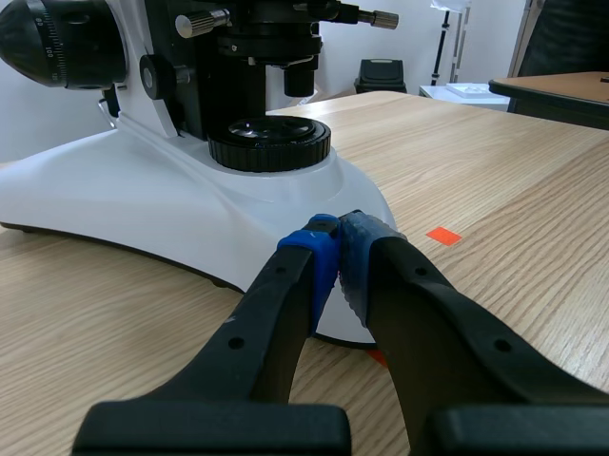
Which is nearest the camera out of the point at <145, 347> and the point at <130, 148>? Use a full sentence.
Of the point at <145, 347> and the point at <130, 148>, the one in front from the camera's view is the point at <145, 347>.

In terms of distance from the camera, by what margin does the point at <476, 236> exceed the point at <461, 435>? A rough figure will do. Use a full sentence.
The point at <476, 236> is farther from the camera than the point at <461, 435> by 221 mm.

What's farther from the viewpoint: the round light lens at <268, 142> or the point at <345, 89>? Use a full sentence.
Depth comparison of the round light lens at <268, 142> and the point at <345, 89>: the farther is the point at <345, 89>.

